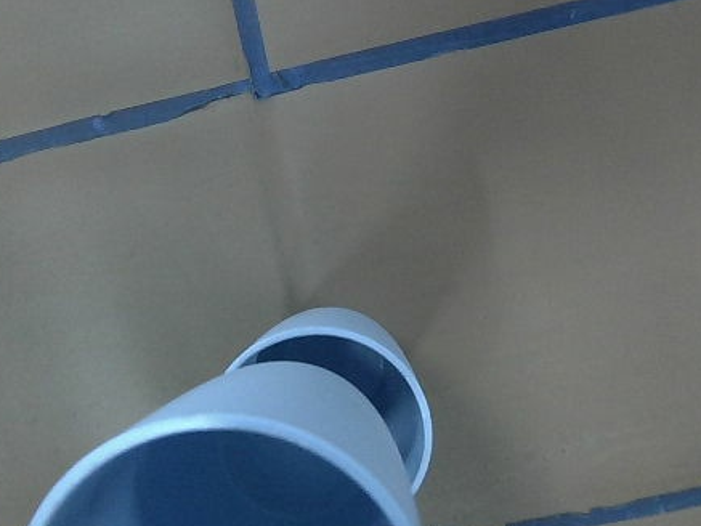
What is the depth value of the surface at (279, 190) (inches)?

13.7

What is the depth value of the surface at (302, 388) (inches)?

6.8

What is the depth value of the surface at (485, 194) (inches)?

13.5

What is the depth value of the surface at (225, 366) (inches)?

14.2

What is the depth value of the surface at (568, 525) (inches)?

14.2

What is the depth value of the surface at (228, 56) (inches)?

13.4

